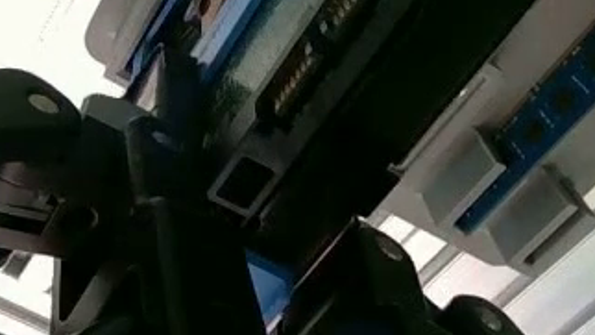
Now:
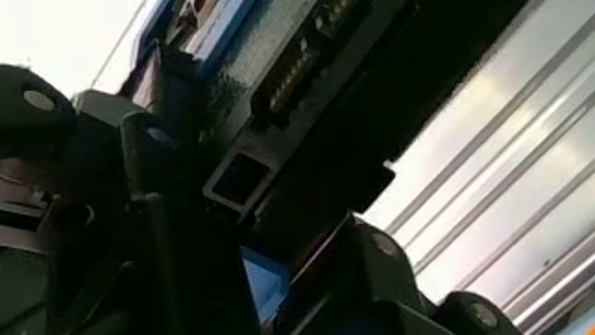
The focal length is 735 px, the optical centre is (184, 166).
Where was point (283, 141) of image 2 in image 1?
moved
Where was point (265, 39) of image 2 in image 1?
moved
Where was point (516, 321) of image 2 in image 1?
out of view
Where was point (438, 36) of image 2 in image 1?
on the gripper
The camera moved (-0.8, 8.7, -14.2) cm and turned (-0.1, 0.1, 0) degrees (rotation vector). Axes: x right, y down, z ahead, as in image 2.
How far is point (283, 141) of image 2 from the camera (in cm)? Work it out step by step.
Same point in image 1: it moved, so can't triangulate
Depth by eye ≈ 11.8 cm
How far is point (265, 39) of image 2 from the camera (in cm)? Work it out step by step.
Same point in image 1: it moved, so can't triangulate
Depth by eye ≈ 12.5 cm
